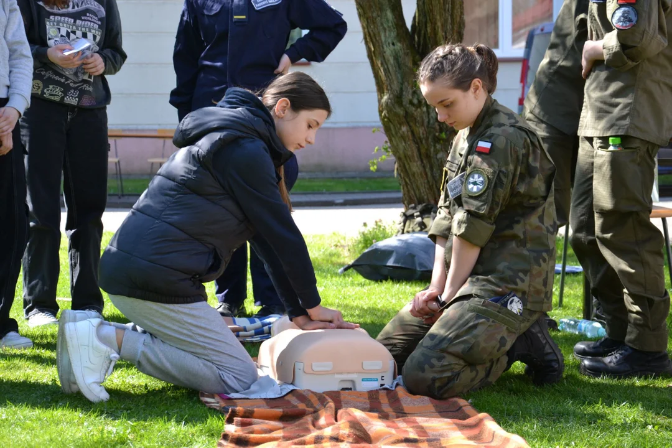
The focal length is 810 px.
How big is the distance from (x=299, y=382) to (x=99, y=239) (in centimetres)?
194

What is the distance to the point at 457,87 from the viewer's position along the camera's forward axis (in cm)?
324

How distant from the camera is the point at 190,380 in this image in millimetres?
3166

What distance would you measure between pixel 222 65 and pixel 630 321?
8.59 feet

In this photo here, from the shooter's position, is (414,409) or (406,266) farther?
(406,266)

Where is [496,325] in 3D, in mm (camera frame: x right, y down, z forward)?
(632, 401, 3213)

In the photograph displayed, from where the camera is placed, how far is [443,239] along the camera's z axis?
3.61m

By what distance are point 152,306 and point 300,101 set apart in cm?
99

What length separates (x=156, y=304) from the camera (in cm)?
312

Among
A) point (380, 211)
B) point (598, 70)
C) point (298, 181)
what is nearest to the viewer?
point (598, 70)

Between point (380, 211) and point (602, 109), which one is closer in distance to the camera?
point (602, 109)

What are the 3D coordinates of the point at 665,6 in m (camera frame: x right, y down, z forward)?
(1.40, -0.92, 3.46)

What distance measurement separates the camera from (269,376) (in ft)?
11.1

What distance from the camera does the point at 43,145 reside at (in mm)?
4320

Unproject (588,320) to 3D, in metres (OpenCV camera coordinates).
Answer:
(1.41, 0.54, 4.55)

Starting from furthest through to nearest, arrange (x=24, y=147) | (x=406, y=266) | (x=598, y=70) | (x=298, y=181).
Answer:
1. (x=298, y=181)
2. (x=406, y=266)
3. (x=24, y=147)
4. (x=598, y=70)

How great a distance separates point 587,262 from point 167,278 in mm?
1988

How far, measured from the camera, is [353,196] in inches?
489

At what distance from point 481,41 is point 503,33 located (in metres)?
0.55

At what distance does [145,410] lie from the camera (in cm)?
303

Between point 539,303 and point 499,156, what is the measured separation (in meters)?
0.62

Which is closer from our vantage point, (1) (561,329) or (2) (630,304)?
(2) (630,304)

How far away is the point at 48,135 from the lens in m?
4.32
